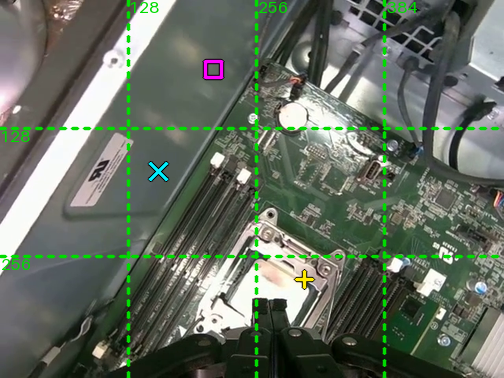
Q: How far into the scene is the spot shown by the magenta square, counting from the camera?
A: about 15.2 cm
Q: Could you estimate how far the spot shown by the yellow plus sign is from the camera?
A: about 21.1 cm
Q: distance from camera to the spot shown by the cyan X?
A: about 16.5 cm
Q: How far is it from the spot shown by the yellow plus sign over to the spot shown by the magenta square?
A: about 14.4 cm
